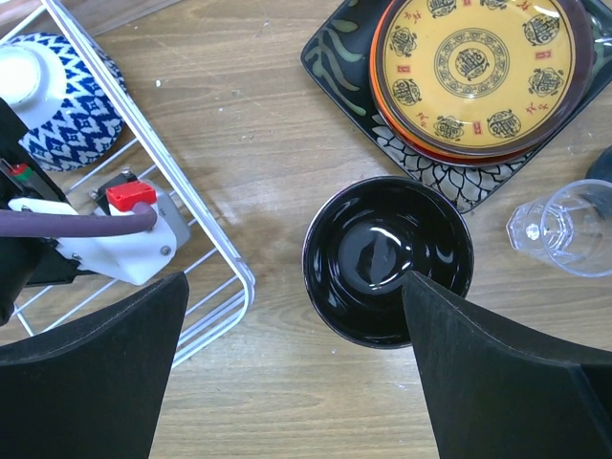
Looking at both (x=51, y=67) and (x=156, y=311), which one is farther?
(x=51, y=67)

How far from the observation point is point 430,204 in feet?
0.824

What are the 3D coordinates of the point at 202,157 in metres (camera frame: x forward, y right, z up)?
(0.339, -0.096, 0.067)

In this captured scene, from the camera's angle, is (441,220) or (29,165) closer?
(29,165)

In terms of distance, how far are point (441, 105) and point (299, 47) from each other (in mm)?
136

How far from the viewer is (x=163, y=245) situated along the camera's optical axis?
21.3 centimetres

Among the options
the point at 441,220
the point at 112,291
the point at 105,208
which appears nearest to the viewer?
the point at 105,208

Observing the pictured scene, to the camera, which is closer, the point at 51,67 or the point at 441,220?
the point at 441,220

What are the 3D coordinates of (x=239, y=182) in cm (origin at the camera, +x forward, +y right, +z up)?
(33.6, -6.2, 4.4)

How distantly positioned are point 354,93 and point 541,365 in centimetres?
28.5

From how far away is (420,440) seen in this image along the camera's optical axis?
12.64 inches

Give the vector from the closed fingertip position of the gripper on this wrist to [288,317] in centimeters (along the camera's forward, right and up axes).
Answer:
(18.2, -1.2, -5.7)

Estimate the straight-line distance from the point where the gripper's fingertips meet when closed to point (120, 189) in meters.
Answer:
0.103

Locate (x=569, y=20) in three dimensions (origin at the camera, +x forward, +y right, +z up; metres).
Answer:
(0.271, 0.190, 0.154)

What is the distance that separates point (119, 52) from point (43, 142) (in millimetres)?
116

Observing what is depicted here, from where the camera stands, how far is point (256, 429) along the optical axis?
0.334 metres

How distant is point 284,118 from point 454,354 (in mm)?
277

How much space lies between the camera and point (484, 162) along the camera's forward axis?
283 millimetres

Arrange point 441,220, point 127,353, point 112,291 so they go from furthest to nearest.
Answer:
point 112,291, point 441,220, point 127,353

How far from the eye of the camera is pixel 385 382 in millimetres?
324

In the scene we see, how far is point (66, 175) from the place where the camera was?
1.149ft

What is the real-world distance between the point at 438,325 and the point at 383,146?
21.3 centimetres

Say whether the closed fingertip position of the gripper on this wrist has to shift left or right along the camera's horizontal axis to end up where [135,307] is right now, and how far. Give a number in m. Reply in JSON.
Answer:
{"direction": "left", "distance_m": 0.044}

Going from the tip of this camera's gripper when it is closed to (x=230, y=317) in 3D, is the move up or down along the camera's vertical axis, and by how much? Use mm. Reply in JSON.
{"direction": "down", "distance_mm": 54}

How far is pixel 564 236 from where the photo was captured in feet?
0.978

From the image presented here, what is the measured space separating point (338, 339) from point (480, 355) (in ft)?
0.839

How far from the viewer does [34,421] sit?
2.67 inches
